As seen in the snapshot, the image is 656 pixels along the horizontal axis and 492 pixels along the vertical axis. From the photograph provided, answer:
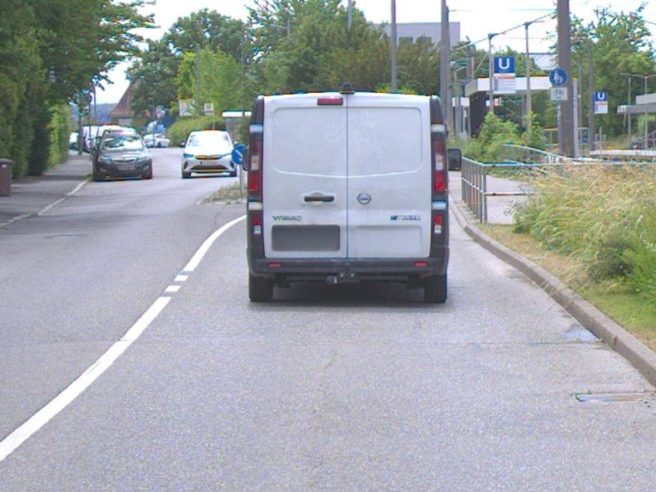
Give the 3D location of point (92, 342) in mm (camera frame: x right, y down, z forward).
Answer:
(-1741, 710, 20931)

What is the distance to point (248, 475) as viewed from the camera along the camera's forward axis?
12.9 metres

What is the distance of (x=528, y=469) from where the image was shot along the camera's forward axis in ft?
42.6

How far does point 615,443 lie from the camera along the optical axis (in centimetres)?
1417

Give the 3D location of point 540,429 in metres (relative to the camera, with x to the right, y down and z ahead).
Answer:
(1.12, 0.96, 14.83)

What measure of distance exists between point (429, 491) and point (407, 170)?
1270 centimetres

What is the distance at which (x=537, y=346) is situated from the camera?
20.3 metres

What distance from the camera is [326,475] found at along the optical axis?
42.0 feet

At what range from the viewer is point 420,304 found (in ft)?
83.2

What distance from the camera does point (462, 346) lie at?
66.9 ft

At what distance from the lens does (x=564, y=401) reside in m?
16.5

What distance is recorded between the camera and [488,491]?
12.2m

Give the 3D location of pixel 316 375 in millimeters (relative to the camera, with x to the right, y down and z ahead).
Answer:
(-71, 822, 17997)
